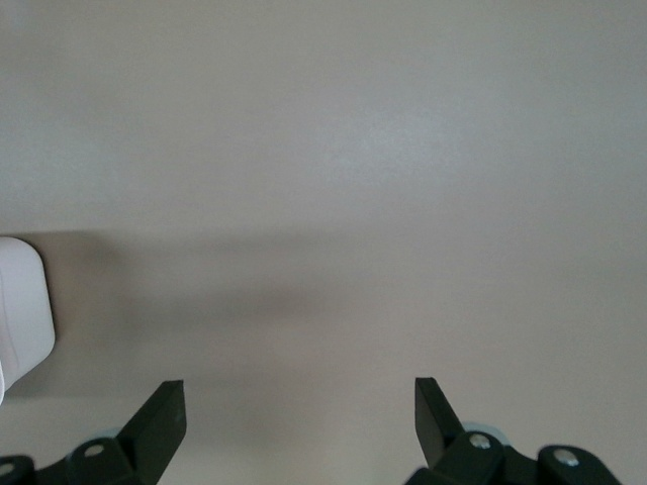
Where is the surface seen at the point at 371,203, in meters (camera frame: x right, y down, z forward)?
(0.065, -0.058, 0.561)

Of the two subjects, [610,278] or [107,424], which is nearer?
[610,278]

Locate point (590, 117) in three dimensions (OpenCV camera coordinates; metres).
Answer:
(0.367, -0.175, 0.537)

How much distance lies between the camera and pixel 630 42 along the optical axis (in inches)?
20.54

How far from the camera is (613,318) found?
58.0cm

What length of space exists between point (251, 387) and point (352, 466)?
209 millimetres

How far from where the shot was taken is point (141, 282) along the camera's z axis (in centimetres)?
58.4

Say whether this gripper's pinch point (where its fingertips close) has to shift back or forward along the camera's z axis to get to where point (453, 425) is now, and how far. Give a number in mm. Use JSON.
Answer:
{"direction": "back", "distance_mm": 51}

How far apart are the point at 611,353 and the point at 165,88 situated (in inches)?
29.98

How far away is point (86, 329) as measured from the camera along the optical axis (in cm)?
59.6

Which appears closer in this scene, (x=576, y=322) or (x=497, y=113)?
(x=497, y=113)

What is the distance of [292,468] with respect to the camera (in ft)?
2.06

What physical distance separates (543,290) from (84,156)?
697 millimetres

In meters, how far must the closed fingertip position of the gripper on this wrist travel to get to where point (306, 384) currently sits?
0.47

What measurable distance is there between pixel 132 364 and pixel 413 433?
1.488 feet

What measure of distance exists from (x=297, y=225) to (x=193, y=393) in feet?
1.02

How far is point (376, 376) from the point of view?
60.1 centimetres

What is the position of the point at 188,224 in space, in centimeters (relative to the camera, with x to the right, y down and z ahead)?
(-20.0, -2.8, 57.0)

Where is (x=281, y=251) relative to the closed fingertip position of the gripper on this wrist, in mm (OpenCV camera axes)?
(-54, -50, 410)

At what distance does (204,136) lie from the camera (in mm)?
550

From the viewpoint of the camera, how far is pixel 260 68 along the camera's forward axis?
535 mm

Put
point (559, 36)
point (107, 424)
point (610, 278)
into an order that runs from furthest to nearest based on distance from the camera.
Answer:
point (107, 424), point (610, 278), point (559, 36)

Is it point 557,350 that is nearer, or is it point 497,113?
point 497,113

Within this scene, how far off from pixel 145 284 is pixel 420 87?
0.49 metres

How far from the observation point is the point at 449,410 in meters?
0.12

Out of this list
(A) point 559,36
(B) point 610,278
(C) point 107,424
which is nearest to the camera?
(A) point 559,36

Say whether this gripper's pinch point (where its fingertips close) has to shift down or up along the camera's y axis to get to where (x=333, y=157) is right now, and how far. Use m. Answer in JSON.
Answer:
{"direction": "up", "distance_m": 0.182}
